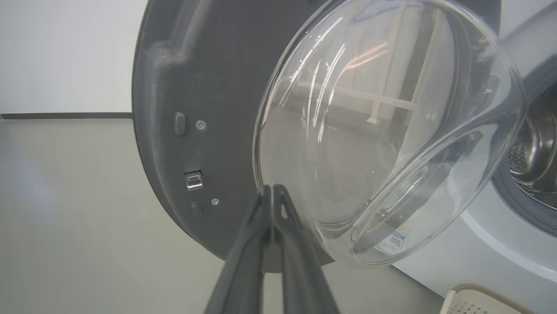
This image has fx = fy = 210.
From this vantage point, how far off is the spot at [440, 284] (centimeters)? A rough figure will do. 50
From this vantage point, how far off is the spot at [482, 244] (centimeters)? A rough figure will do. 41
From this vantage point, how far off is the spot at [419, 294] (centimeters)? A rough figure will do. 52
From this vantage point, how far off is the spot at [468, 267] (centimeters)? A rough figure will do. 45
